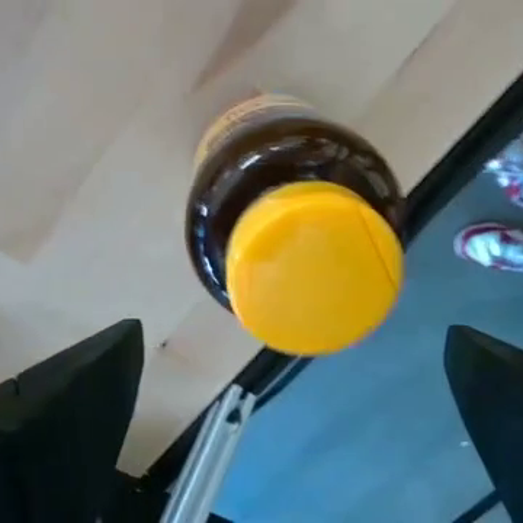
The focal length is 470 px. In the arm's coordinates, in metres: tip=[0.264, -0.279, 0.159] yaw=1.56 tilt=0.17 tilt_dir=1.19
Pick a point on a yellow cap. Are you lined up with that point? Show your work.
Yellow cap: at (315, 269)
Where the gripper would land: (286, 312)
Error right in the image ≈ 0.008 m
Error up in the image ≈ 0.012 m
Image right, in the arm's axes = (cos(yaw), sin(yaw)) = (cos(1.56), sin(1.56)) = (0.011, 1.000)
Image up, in the arm's axes = (-sin(yaw), cos(yaw)) = (-1.000, 0.011)
Move = error right × image right + error up × image up = 0.008 × (0.011, 1.000) + 0.012 × (-1.000, 0.011) = (-0.012, 0.008) m
New position = tip + move = (0.264, -0.279) + (-0.012, 0.008) = (0.252, -0.271) m
Distance to move = √((-0.012)² + 0.008²) = 0.014 m
Lined up (within 0.02 m)? 0.014 < 0.02, so yes
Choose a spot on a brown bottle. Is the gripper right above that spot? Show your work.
Brown bottle: at (225, 217)
Where the gripper would land: (286, 312)
Error right in the image ≈ -0.013 m
Error up in the image ≈ 0.019 m
Image right, in the arm's axes = (cos(yaw), sin(yaw)) = (cos(1.56), sin(1.56)) = (0.011, 1.000)
Image up, in the arm's axes = (-sin(yaw), cos(yaw)) = (-1.000, 0.011)
Move = error right × image right + error up × image up = -0.013 × (0.011, 1.000) + 0.019 × (-1.000, 0.011) = (-0.019, -0.013) m
New position = tip + move = (0.264, -0.279) + (-0.019, -0.013) = (0.245, -0.292) m
Distance to move = √((-0.019)² + (-0.013)²) = 0.023 m
Lined up (within 0.02 m)? 0.023 ≥ 0.02, so no
